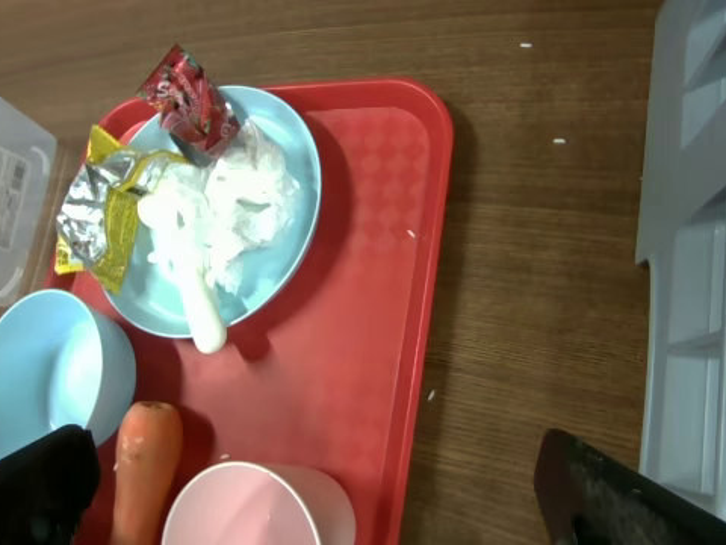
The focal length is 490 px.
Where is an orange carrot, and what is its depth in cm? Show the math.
Position in the image: (150, 433)
Edges: (116, 472), (172, 476)
Size in pixels = √((172 − 116)² + (476 − 472)²) = 56 px
Actual size ≈ 3.2 cm
Depth = focal length × actual size / size in pixels = 490 × 3.2 / 56 = 28.0 cm
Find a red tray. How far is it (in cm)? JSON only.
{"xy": [301, 398], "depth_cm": 29.6}
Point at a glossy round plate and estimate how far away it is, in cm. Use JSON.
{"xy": [145, 302], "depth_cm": 35.4}
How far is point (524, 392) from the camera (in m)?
0.254
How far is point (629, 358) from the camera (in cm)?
24.1
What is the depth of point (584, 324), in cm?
25.2
